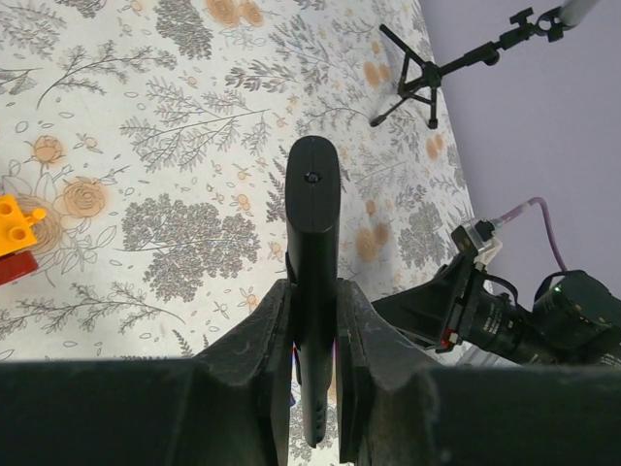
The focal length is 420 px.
Say how far the spot at pixel x=307, y=204 is from the spot at pixel x=554, y=328. [centimetres]
The distance of the spot at pixel x=307, y=204 from the spot at pixel x=554, y=328 is about 37.1cm.
Measure the spot at pixel x=26, y=319 to the spot at pixel x=277, y=35, straight line. [centimetres]
The real-world distance between the spot at pixel x=26, y=319 and the spot at pixel x=277, y=35 is approximately 38.4cm.
I need to know if the spot at pixel x=277, y=26 is closer than 100cm to the camera. (yes/no)
Yes.
